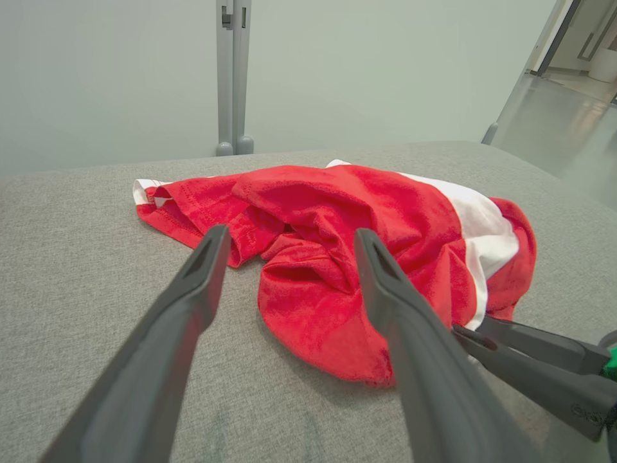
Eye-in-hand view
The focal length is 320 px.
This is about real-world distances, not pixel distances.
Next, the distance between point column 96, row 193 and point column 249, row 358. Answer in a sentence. A straight line from point column 96, row 193 to point column 249, row 358 would be 8.6 inches long.
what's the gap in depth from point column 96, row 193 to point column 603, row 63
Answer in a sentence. The depth gap between point column 96, row 193 and the farther point column 603, row 63 is 126.1 inches.
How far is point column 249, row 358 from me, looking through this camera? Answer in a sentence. From the lens, point column 249, row 358 is about 7.2 inches away.
